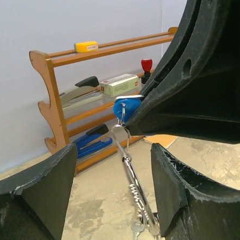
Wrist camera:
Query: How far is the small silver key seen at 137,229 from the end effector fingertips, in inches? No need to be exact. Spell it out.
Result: twelve inches
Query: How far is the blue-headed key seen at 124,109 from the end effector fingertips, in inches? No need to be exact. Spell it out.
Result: one inch
